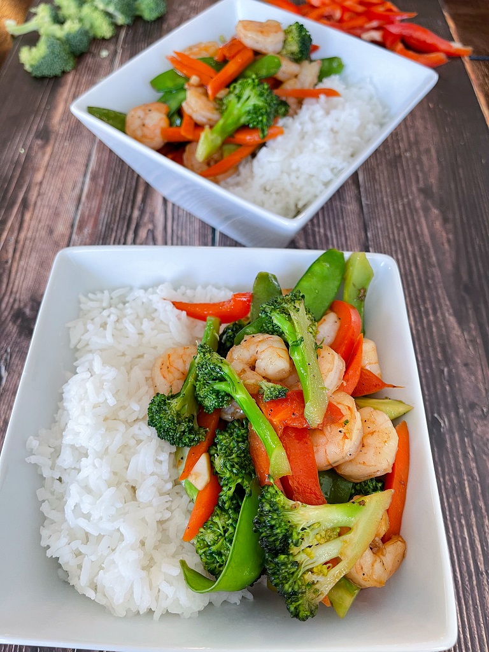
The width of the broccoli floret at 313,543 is 0.051m.
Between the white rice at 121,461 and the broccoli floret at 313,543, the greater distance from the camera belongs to the white rice.
